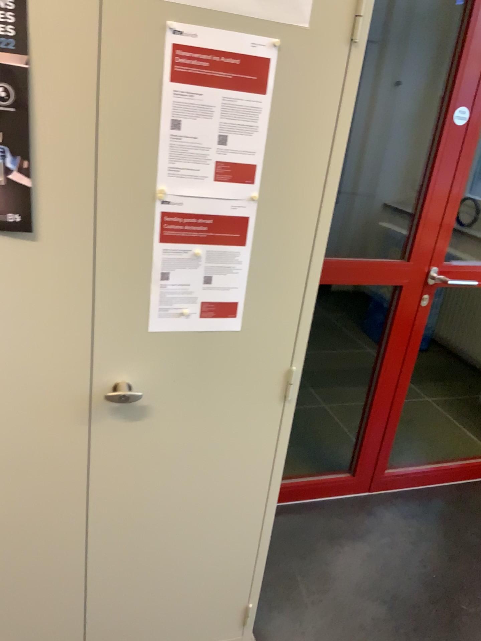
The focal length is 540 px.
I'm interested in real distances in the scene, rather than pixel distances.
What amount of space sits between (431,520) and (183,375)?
5.39 feet

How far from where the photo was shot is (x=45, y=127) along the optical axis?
942 millimetres

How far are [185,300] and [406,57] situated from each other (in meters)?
4.27

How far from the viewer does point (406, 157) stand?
15.2 ft

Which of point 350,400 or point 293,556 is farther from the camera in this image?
point 350,400

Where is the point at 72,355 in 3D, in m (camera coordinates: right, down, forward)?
(-0.35, 0.09, 1.13)

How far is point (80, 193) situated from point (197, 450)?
0.68 m

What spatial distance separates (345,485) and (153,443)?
1354 millimetres

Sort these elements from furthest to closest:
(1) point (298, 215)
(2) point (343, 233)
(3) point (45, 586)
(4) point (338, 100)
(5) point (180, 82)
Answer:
(2) point (343, 233) > (3) point (45, 586) > (1) point (298, 215) > (4) point (338, 100) > (5) point (180, 82)

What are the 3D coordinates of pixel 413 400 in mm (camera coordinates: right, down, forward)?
(1095, 549, 3383)

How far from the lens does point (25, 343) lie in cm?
109

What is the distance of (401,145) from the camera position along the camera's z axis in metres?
4.67

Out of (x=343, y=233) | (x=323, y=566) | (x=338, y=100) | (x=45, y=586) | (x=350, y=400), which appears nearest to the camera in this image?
(x=338, y=100)

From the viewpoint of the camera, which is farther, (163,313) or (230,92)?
(163,313)

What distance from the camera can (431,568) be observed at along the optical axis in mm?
2082

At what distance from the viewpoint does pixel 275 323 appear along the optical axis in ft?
4.08

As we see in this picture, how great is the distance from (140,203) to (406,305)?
53.9 inches

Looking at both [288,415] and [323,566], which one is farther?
[323,566]

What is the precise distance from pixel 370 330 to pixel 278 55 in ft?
11.5

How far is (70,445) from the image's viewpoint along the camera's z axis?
121cm

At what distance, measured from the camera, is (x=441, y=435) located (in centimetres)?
295

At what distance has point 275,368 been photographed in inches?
50.9

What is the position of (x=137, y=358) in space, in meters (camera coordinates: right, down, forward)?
(-0.22, 0.10, 1.18)
